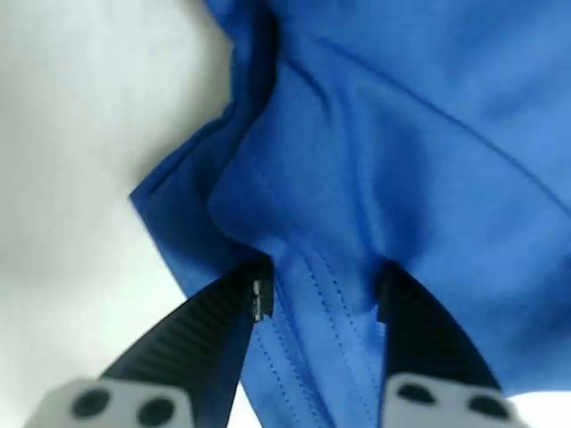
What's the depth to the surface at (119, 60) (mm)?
100 mm
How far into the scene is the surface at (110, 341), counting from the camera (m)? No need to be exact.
0.13 m
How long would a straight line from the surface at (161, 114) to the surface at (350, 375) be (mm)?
102 mm
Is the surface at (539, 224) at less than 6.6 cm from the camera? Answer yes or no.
No
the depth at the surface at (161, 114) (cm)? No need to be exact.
11 cm
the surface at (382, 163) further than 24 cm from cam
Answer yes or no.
No
